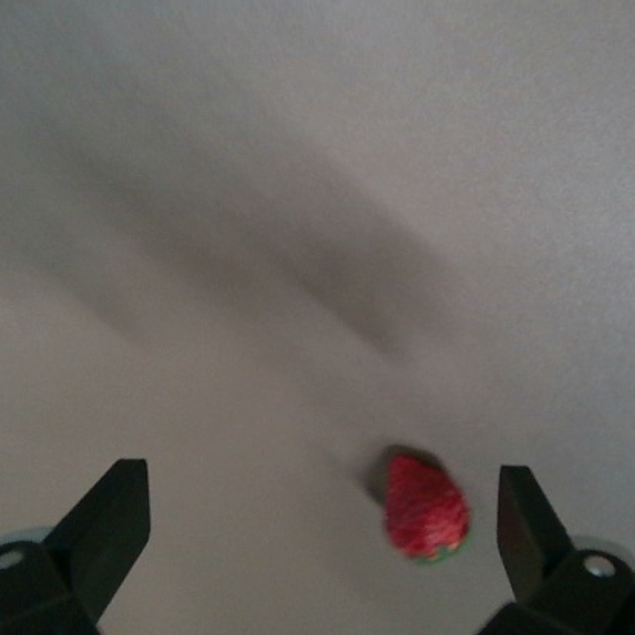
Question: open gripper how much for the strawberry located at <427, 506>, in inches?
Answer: 1.2 in

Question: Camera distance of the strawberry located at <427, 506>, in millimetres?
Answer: 208 mm

